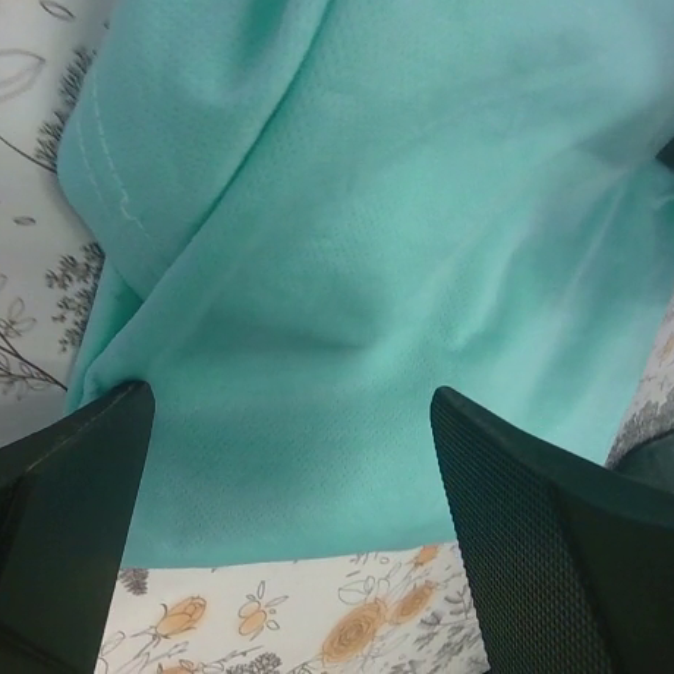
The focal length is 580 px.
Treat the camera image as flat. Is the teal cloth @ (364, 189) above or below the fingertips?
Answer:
Above.
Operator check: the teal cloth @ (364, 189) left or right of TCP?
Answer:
Right.
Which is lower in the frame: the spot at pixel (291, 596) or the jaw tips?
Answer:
The spot at pixel (291, 596).
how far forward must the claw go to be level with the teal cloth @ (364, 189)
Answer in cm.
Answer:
3.5 cm.
